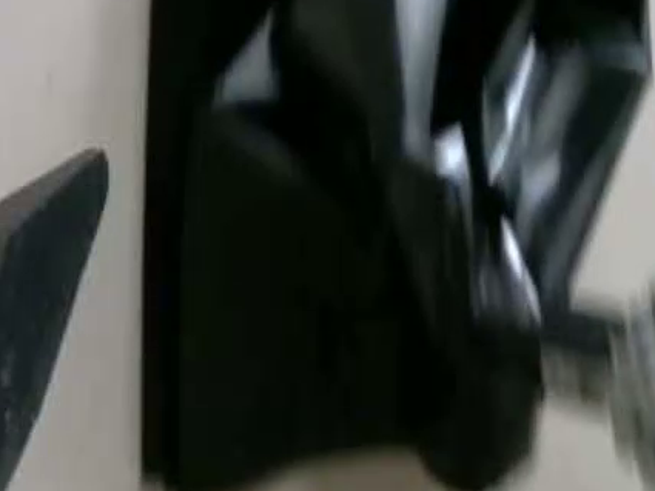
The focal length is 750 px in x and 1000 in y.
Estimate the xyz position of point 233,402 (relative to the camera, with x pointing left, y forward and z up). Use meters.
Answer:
(0.048, 0.391, -0.060)

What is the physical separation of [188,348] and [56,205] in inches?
10.85

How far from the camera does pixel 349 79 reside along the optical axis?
34.4 cm

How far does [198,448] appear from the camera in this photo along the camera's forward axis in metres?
0.39

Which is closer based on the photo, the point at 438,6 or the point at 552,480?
the point at 438,6

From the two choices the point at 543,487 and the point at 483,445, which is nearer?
the point at 483,445

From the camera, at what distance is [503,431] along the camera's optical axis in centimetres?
43.2

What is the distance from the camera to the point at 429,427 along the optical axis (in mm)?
425

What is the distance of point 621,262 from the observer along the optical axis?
54.3 cm

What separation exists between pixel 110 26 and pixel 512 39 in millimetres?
194

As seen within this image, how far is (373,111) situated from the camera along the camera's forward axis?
1.135 ft

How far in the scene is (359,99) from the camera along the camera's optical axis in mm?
346

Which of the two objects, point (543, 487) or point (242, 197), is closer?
point (242, 197)

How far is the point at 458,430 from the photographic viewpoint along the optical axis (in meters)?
0.42

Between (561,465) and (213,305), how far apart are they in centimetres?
31.0

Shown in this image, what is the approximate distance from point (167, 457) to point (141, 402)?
0.03 m

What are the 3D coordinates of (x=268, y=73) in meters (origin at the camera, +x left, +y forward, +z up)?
(0.028, 0.354, 0.062)

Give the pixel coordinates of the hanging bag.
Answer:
[419,51]
